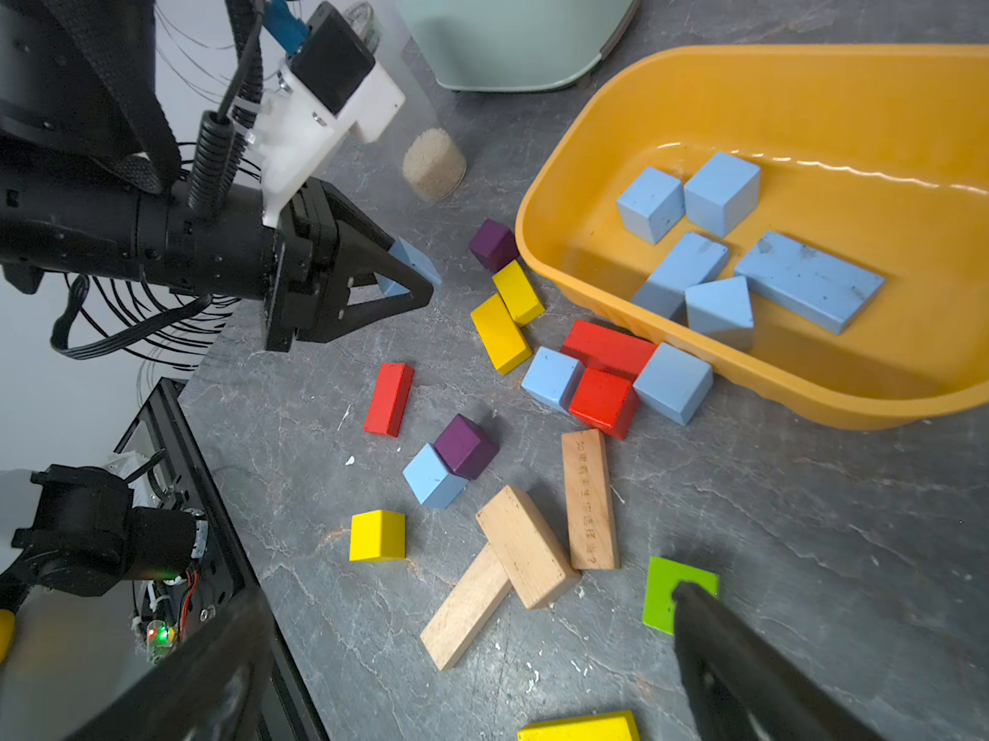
[request] From the camera's view, which way should the gripper move to get away from the blue cube near (724, 186): right or left?
(A) left
(B) right
[reply] (A) left
[request] In the camera image, which one lacks the other on its right side: the blue cube near (724, 186) or the yellow block near (501, 335)?
(A) the yellow block
(B) the blue cube
[reply] (B) the blue cube
[request] In an unaltered print of this photo, which half, right or left, should you tell a friend to check for the part of the yellow plastic tub near (913, 150)?
(A) left
(B) right
[reply] (B) right
